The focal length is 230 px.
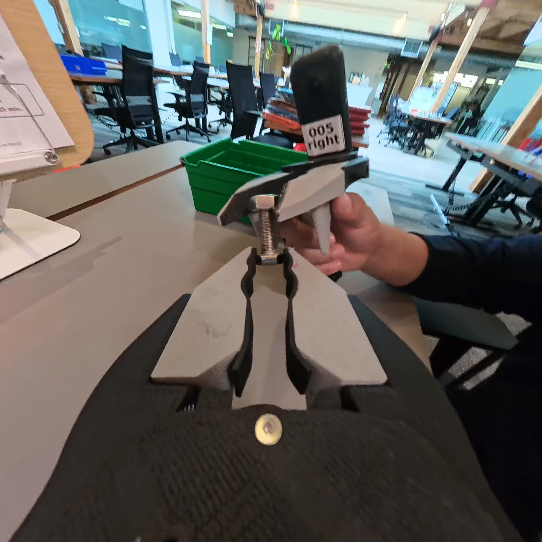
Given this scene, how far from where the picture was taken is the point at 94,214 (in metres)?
0.403

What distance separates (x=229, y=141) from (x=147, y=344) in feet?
1.907

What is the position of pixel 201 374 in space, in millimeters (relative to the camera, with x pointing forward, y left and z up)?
(64, 20, -29)

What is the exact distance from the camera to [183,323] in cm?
8.1

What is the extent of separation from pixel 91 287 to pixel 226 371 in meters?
0.299

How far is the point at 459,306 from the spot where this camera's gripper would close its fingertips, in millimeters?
479

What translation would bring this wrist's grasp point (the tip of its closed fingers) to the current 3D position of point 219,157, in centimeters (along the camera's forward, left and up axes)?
(36.6, 11.7, 24.5)

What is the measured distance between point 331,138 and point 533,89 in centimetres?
656.2

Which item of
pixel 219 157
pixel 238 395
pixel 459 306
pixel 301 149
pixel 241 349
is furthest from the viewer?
pixel 301 149

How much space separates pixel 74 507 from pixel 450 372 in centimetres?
150.4

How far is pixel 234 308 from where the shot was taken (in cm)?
8.8

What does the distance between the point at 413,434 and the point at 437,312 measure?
1.514 ft

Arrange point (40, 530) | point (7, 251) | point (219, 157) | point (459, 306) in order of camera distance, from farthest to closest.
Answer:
1. point (219, 157)
2. point (459, 306)
3. point (7, 251)
4. point (40, 530)

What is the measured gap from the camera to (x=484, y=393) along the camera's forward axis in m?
0.293

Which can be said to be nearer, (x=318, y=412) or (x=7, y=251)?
(x=318, y=412)

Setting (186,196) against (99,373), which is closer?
(99,373)

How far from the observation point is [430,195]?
3.316 metres

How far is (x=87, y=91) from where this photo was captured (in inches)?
175.56

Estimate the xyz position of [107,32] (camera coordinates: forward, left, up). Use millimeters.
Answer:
(4876, 3496, 5112)

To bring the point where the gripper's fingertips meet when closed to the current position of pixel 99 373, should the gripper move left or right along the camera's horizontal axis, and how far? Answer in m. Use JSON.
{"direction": "left", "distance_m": 0.157}

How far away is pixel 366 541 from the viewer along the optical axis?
37 mm

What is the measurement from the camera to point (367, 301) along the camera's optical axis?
327 mm

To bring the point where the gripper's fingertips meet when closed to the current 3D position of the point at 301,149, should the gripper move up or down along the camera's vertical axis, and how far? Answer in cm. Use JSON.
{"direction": "up", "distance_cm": 84.1}

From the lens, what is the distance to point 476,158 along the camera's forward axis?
7.958 feet

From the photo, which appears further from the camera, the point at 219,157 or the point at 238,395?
the point at 219,157

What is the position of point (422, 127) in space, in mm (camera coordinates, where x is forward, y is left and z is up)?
(4935, -3281, 3115)
